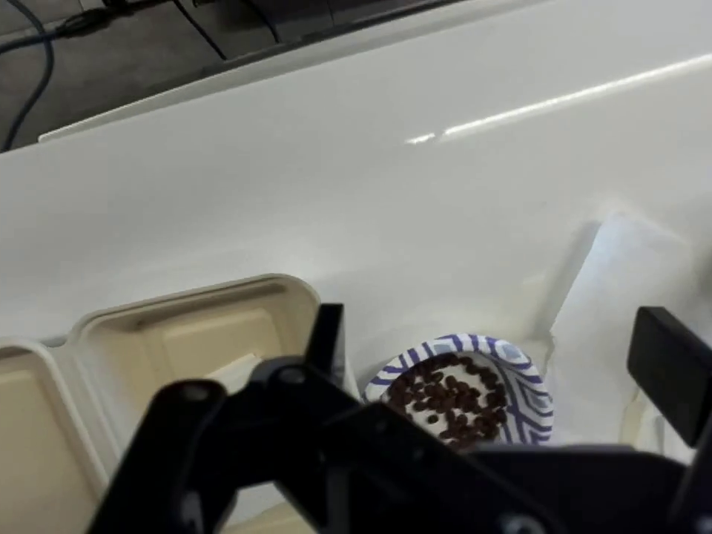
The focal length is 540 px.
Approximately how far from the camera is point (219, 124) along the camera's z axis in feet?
1.148

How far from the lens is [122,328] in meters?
0.371

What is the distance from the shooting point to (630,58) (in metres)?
0.364

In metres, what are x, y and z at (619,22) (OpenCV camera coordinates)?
(0.177, -0.164, 0.357)

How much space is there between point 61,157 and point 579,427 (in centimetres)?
43.5

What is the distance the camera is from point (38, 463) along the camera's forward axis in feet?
1.305

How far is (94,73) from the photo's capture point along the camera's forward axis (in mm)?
1149

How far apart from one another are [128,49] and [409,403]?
1.042 m

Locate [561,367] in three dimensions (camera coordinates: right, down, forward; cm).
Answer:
(16.5, 8.1, 43.0)

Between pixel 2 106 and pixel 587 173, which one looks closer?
pixel 587 173

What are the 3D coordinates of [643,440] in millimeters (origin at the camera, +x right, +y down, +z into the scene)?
(251, 152, 463)

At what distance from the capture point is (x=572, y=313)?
1.368 ft

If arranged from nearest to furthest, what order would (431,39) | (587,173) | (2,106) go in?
(431,39), (587,173), (2,106)

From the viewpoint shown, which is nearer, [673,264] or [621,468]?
[621,468]

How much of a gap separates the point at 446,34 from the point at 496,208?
0.122 meters

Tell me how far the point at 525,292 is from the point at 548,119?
128 millimetres

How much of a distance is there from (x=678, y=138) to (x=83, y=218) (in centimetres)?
41.3

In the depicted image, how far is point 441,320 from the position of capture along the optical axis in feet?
1.336

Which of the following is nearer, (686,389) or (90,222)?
(686,389)

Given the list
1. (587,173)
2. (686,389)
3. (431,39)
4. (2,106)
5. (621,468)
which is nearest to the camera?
(621,468)

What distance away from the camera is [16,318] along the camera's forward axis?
14.64 inches

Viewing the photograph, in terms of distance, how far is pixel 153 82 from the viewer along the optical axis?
3.821 ft

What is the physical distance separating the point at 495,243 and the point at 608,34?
15.9 centimetres
